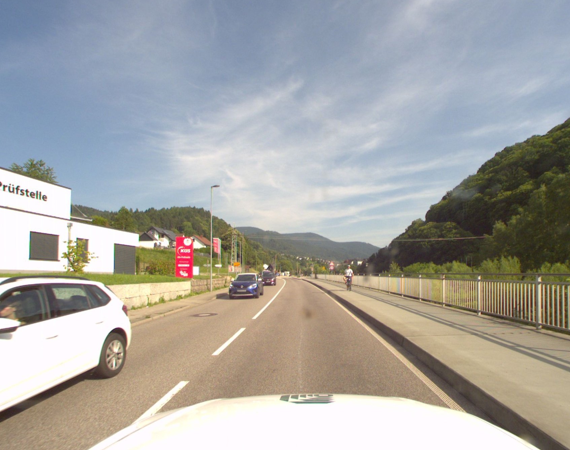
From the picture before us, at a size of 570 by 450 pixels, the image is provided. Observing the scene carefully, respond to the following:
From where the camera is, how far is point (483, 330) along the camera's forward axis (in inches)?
254

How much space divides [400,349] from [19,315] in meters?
5.67

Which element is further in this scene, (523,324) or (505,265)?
(505,265)

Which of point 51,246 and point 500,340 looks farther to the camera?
point 51,246

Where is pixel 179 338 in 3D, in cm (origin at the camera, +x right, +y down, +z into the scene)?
(-255, 271, 776)

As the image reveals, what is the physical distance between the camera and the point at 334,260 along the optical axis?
4928cm

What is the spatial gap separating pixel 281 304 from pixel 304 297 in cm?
444

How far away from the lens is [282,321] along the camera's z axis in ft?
32.2

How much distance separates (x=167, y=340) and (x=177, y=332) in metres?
0.92

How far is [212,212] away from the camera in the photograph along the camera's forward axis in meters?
26.1

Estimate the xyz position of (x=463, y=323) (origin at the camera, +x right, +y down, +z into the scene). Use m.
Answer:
(4.35, 2.35, 7.45)

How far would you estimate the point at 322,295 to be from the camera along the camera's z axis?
20.6 m

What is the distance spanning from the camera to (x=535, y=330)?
20.6 feet

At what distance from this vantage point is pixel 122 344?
17.0 feet

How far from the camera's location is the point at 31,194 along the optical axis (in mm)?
22007

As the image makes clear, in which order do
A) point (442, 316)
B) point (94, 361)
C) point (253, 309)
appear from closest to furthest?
point (94, 361)
point (442, 316)
point (253, 309)

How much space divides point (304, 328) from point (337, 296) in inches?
408

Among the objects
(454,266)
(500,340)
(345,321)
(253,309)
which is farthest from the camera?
(454,266)

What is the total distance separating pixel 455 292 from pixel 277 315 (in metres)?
6.06

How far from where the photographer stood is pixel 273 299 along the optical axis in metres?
18.4

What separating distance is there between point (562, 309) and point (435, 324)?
2.49 metres

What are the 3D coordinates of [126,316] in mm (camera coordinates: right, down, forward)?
(-2570, 1484, 5294)

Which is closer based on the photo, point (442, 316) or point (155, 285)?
point (442, 316)
